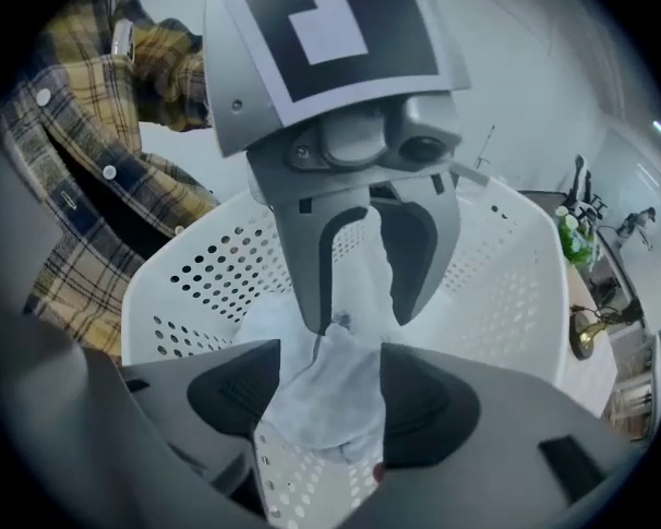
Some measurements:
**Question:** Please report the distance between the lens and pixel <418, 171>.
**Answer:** I'd estimate 7.8cm.

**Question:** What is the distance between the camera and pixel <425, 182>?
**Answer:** 8.7cm, roughly.

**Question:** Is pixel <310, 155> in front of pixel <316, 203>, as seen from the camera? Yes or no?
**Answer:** yes

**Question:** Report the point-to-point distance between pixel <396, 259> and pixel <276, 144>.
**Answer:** Estimated: 11.4cm.

